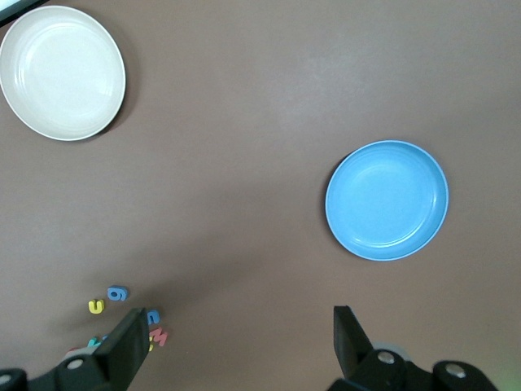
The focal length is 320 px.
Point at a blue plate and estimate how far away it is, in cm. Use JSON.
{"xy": [387, 191], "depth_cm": 52.3}
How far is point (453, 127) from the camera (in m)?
0.506
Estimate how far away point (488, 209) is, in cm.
52.7
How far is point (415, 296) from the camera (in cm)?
55.8
